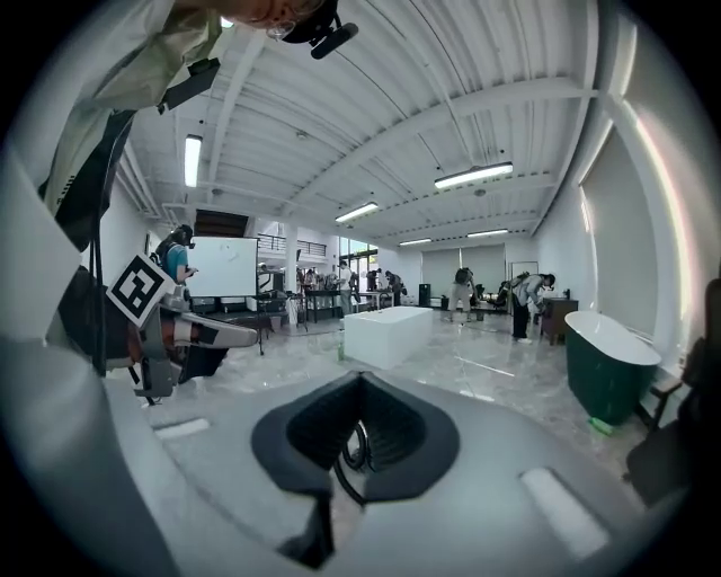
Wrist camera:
[request] From where this photo was taken, how far away is the surface at <309, 222>? In m, please.
[reply] The camera is 4.39 metres from the surface at <309, 222>.
[request] Given the surface at <365, 154> and the surface at <294, 206>, return the one closer to the camera.
[reply] The surface at <365, 154> is nearer.
[request] Q: distance between the surface at <309, 222> and the surface at <364, 220>? In m, please.
[reply] The distance is about 1.52 metres.
[request] depth of the surface at <439, 245> relative to the surface at <364, 220>, how much more
In m, please.
[reply] Just about 0.88 metres.
[request] How far is the surface at <452, 372> from where the picture was taken? In m, please.
[reply] About 1.67 metres from the camera.
[request] Please report the distance between the lens and the surface at <462, 321>. In m, please.
[reply] It's about 4.23 metres away.
